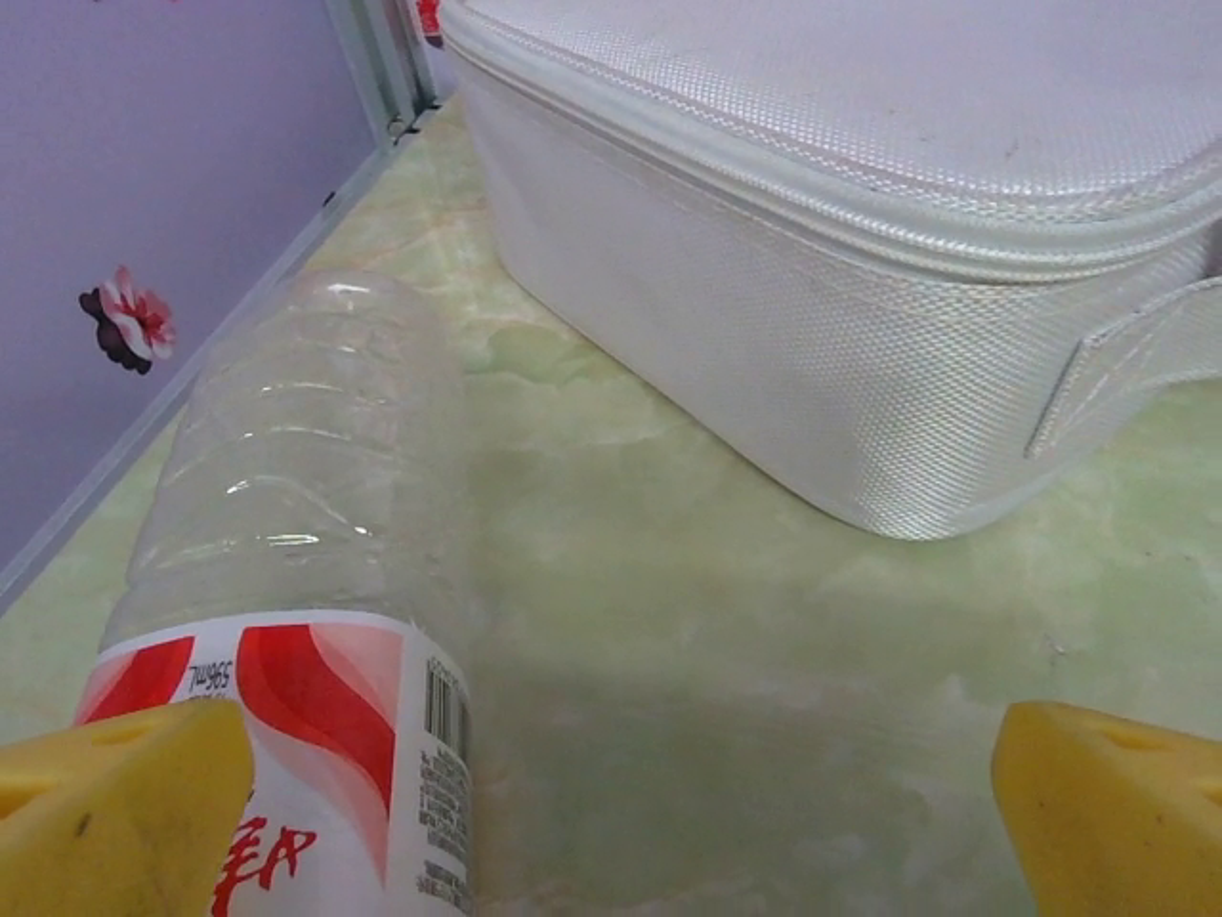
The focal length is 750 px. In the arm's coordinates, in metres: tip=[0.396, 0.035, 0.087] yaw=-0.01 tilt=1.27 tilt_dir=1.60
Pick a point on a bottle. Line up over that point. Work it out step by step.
Bottle: pixel (316, 639)
Going straight down, the gripper lands at: (657, 859)
Error right in the picture ~ -0.050 m
Error up in the picture ~ 0.016 m
Picture right, in the arm's axes = (cos(yaw), sin(yaw)) = (cos(-0.01), sin(-0.01)) = (1.000, -0.010)
Picture up, in the arm's axes = (-sin(yaw), cos(yaw)) = (0.010, 1.000)
Move = error right * picture right + error up * picture up = -0.050 * (1.000, -0.010) + 0.016 * (0.010, 1.000) = (-0.050, 0.017) m
New position = tip + move = (0.396, 0.035) + (-0.050, 0.017) = (0.346, 0.052) m
Length of the move = sqrt((-0.050)**2 + 0.017**2) = 0.053 m
Lined up before moving (within 0.02 m)? 0.053 >= 0.02, so no
